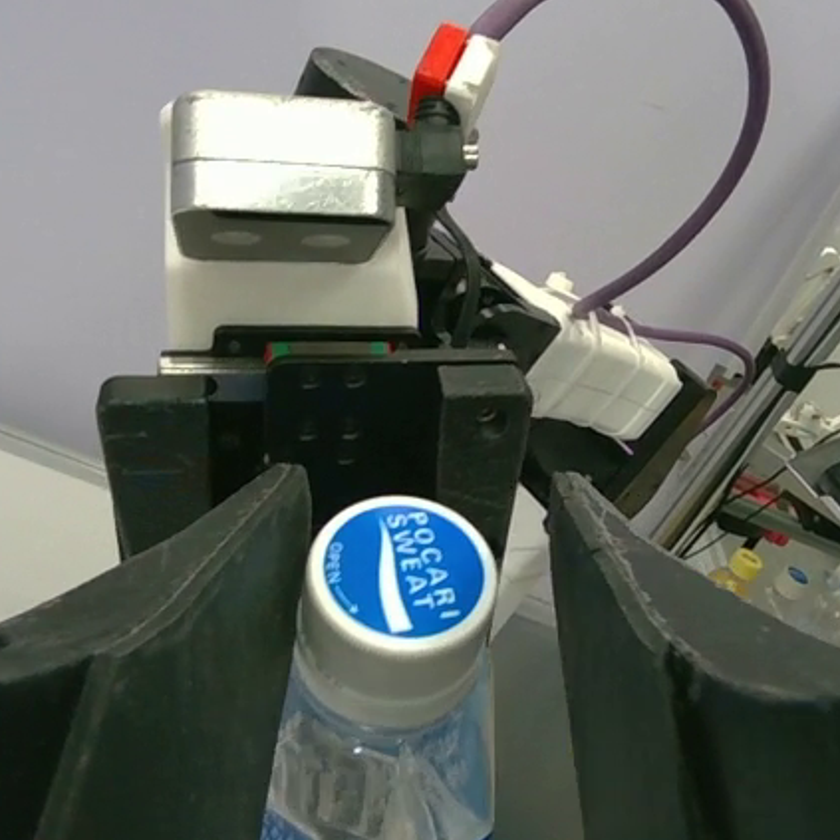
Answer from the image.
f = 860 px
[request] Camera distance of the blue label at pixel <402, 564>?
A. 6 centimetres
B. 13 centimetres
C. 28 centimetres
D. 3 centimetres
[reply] B. 13 centimetres
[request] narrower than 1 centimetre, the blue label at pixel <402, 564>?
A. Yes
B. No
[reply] B. No
